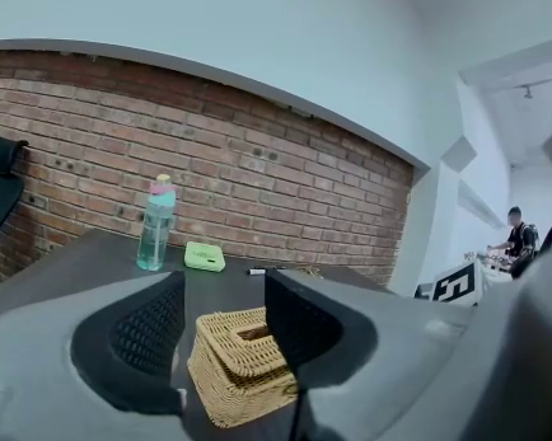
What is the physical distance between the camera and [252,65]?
1.771 ft

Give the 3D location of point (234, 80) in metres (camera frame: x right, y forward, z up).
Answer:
(-0.133, 0.567, 0.508)

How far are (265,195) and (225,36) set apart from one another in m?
0.654

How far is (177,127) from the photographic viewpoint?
0.600m

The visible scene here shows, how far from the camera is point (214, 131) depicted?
0.663 meters

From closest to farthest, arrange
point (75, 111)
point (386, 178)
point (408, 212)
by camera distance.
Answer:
point (75, 111), point (386, 178), point (408, 212)

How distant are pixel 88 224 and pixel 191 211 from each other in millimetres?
425

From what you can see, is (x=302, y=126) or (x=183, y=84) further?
(x=302, y=126)

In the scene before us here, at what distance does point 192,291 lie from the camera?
0.470m

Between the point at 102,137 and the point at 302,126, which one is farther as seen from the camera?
the point at 302,126

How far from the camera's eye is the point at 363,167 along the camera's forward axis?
1020 millimetres

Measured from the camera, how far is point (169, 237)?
0.681 meters

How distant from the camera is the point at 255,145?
2.446 ft

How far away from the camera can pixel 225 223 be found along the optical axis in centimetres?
76.5

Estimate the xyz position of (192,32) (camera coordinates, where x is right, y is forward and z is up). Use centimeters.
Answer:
(-26.1, 42.0, 65.0)

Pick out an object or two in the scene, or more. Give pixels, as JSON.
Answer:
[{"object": "box", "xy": [237, 366]}]

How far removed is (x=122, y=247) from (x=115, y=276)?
192 mm

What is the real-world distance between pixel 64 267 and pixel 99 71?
0.746m
